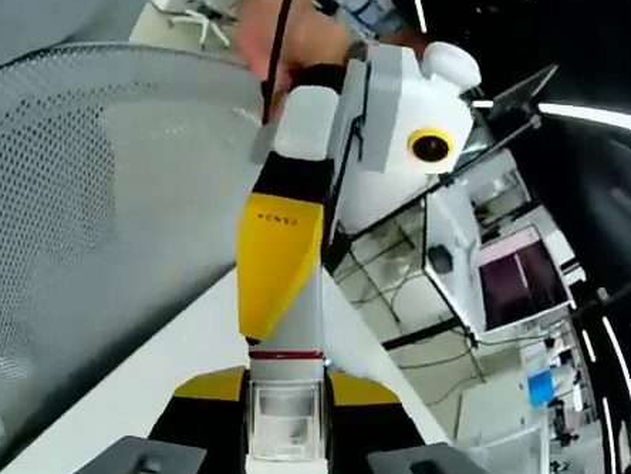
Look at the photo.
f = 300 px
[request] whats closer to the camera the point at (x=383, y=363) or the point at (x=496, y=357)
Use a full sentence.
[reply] Between the point at (x=496, y=357) and the point at (x=383, y=363), the nearer to the camera turns out to be the point at (x=383, y=363).
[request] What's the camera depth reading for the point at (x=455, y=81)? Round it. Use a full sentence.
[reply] Measured from the camera, the point at (x=455, y=81) is 14 centimetres away.
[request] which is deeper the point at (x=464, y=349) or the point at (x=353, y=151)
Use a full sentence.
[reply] Of the two, the point at (x=464, y=349) and the point at (x=353, y=151), the farther is the point at (x=464, y=349).
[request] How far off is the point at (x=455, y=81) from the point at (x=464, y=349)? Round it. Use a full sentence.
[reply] From the point at (x=464, y=349) to the point at (x=455, y=81) it is 373 centimetres.
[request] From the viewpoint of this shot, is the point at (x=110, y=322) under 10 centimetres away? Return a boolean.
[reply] False
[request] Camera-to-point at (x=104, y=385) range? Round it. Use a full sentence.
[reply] From where the picture was taken, the point at (x=104, y=385) is about 19 centimetres away.
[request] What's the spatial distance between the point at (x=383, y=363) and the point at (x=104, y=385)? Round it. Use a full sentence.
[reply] The vector from the point at (x=383, y=363) to the point at (x=104, y=385) has a length of 45 centimetres.
